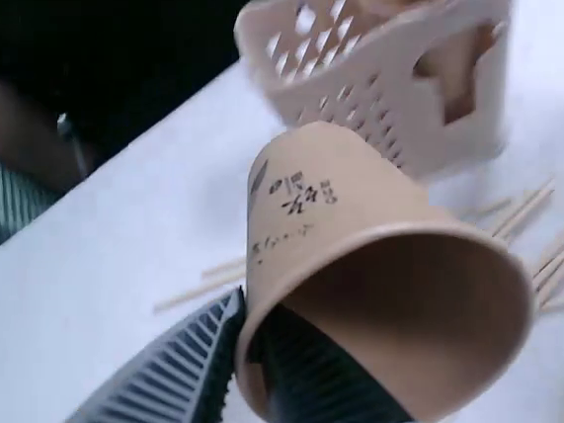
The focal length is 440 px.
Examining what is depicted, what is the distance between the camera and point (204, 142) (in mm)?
473

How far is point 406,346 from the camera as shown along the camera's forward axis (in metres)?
0.158

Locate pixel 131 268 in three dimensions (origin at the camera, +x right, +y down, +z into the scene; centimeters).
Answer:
(-14.9, 5.6, 43.8)

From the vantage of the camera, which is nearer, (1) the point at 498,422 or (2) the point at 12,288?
(1) the point at 498,422

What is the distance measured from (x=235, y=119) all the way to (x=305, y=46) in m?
0.177

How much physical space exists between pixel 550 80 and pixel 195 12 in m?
0.503

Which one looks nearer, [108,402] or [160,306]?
[108,402]

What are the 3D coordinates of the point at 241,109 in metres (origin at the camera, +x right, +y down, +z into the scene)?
(-0.043, -0.108, 0.471)

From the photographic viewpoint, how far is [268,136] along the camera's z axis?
1.438 feet

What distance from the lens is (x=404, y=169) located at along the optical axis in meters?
0.336

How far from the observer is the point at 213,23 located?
697 millimetres

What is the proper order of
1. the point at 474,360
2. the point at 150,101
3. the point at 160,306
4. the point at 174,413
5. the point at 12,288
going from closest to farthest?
the point at 174,413
the point at 474,360
the point at 160,306
the point at 12,288
the point at 150,101

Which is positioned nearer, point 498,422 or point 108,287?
point 498,422

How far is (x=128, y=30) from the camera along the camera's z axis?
63.9 cm

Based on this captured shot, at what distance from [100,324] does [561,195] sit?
1.309 feet

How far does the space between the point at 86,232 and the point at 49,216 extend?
0.248 ft

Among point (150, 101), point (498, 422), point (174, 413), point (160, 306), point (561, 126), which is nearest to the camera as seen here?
point (174, 413)

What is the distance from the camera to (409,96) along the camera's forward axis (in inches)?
10.72

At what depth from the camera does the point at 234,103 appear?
18.91 inches

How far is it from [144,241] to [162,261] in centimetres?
3.6

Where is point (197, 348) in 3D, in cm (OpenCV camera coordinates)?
(-2.0, 3.2, 10.2)

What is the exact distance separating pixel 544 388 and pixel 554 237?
0.096 meters

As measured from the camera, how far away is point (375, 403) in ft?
0.287
